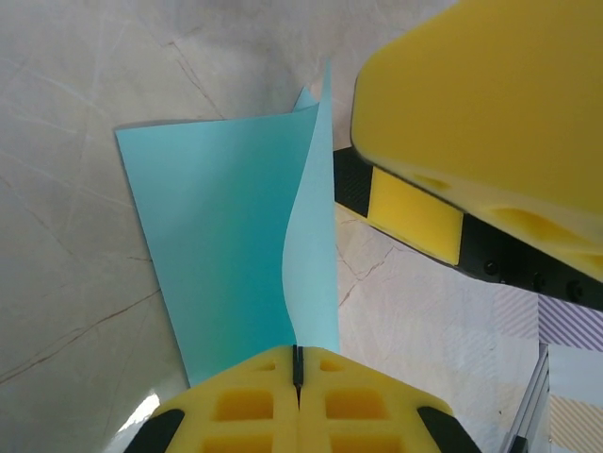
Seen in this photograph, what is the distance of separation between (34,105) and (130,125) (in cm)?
1.9

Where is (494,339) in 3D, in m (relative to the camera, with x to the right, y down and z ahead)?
(0.181, 0.102, 0.335)

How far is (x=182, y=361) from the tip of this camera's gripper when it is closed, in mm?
32

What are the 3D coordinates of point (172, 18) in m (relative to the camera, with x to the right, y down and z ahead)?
(-0.032, -0.055, 0.096)

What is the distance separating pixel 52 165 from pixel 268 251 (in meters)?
0.065

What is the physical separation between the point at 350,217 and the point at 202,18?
0.092 meters

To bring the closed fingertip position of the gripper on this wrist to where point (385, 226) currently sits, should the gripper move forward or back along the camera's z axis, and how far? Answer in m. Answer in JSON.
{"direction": "forward", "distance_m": 0.045}

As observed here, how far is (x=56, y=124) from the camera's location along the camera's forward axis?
76 mm

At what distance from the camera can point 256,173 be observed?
117mm

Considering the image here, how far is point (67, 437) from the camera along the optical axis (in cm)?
7.8

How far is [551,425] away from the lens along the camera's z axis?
1.942 feet

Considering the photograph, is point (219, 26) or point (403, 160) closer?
point (403, 160)

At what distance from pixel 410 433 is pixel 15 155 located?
0.086 m

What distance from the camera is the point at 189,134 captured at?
100mm

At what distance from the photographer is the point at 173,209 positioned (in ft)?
0.316

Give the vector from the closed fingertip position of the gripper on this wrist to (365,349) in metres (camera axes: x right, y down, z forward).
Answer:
(0.031, 0.020, 0.076)

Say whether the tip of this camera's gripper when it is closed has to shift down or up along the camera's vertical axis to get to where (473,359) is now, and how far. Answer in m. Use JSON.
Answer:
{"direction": "down", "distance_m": 0.068}

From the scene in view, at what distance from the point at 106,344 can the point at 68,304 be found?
0.013 metres

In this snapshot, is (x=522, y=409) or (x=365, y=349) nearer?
(x=365, y=349)

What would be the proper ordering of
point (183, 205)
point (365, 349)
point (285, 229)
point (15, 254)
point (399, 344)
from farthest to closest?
point (399, 344)
point (365, 349)
point (285, 229)
point (183, 205)
point (15, 254)

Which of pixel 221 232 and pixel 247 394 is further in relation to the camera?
pixel 221 232

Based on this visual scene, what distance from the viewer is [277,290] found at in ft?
0.407

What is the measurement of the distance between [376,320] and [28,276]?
0.142m

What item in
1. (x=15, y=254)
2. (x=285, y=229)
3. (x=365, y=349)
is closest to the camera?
(x=15, y=254)

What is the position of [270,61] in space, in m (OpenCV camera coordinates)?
(-0.008, -0.055, 0.122)

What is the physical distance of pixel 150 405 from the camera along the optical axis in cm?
9.2

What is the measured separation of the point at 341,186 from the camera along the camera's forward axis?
0.137 meters
